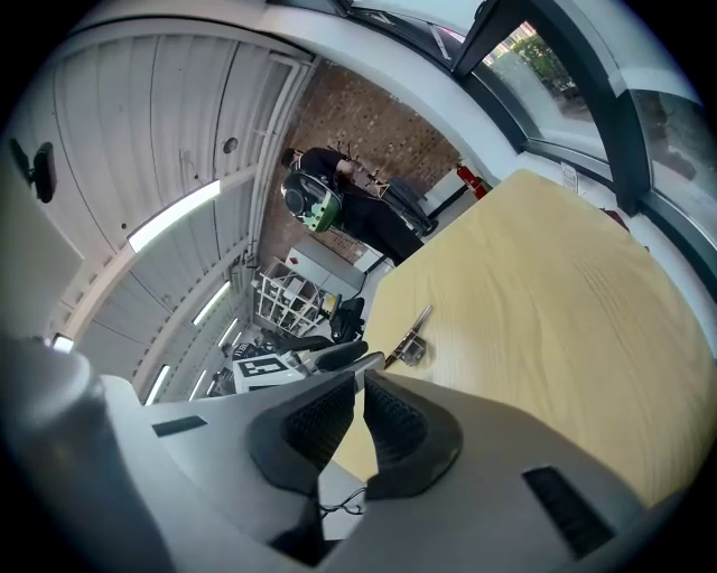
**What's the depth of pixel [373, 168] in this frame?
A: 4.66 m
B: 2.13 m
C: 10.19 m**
B

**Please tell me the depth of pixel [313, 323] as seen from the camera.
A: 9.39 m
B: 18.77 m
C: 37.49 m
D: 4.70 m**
D

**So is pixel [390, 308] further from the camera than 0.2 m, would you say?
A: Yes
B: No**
A

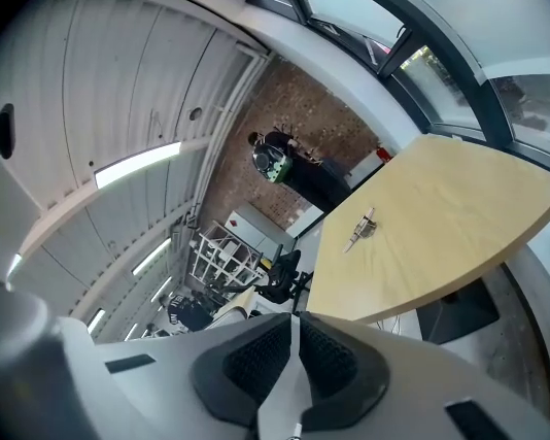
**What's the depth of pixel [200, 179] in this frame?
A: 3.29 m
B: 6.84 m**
A

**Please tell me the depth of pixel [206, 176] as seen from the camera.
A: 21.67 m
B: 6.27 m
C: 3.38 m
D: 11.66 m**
C

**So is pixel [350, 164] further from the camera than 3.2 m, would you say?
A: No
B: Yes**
A

